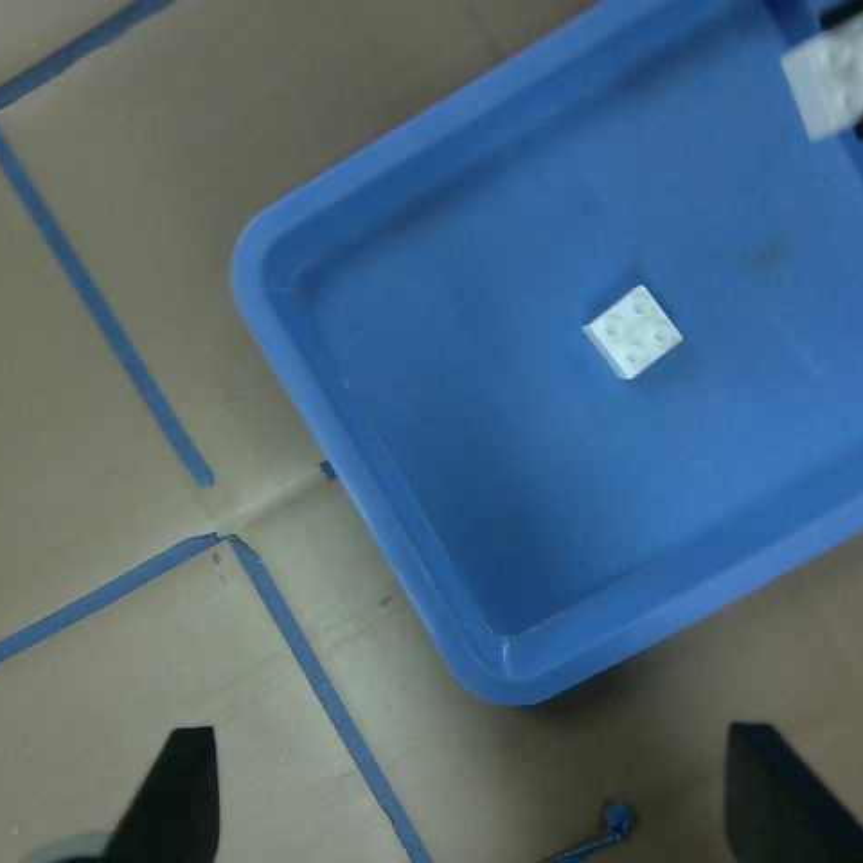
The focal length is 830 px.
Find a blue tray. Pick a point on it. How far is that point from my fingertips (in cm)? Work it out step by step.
Where the fingertips would meet: at (475, 734), depth ≈ 16.0 cm
Blue tray: at (563, 511), depth ≈ 42.5 cm
Ahead = object depth − fingertip depth = 42.5 − 16.0 = 26.5 cm
Right of the fingertips ≈ 6.5 cm
Down from the fingertips ≈ -1.8 cm
Distance = √(ahead² + right² + down²) = √(26.5² + 6.5² + (-1.8)²) = 27.3 cm
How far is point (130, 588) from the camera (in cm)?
43.5
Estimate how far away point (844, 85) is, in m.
0.306
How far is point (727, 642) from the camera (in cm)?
42.9
